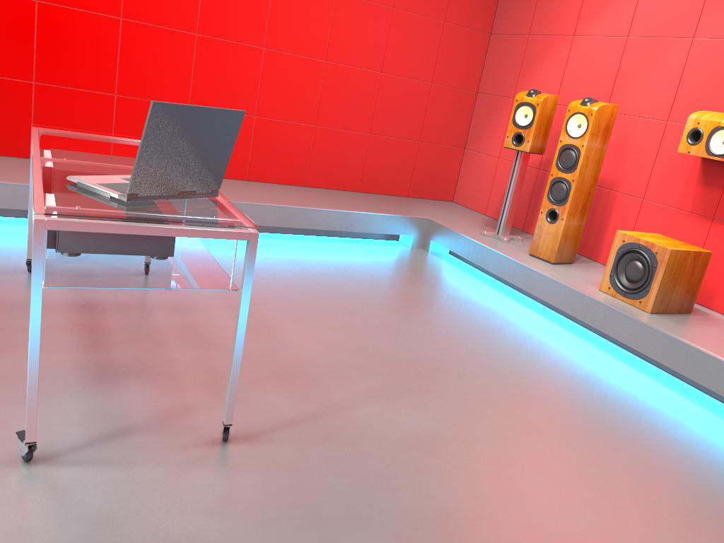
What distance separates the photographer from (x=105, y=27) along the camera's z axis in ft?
13.6

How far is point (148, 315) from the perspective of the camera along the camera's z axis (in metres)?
2.72

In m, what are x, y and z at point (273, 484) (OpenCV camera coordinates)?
(-0.25, 0.60, 1.77)

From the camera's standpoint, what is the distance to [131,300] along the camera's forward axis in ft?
9.36

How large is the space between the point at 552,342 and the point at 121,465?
2349 millimetres

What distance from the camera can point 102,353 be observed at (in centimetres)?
232

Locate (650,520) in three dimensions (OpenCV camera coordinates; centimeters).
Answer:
(89, 77, 194)

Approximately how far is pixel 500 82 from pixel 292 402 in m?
3.99

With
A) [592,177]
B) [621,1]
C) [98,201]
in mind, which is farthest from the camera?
[621,1]

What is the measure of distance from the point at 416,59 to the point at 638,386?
11.0 feet

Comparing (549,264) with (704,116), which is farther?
(549,264)

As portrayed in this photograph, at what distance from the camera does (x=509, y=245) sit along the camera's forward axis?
4.37 metres

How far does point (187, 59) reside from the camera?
4437 mm

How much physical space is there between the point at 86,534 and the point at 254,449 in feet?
1.83

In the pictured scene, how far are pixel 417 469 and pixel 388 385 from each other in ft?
1.83

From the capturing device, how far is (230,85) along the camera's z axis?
463cm

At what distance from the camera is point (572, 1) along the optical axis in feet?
15.3

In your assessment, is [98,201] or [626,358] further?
[626,358]

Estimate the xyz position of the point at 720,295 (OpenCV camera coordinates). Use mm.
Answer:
(2063, 140, 3605)

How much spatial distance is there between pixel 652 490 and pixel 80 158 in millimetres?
2263

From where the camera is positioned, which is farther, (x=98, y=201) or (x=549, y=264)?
(x=549, y=264)

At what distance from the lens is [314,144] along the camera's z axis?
16.6 feet

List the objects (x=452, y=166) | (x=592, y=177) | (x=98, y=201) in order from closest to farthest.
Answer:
(x=98, y=201)
(x=592, y=177)
(x=452, y=166)
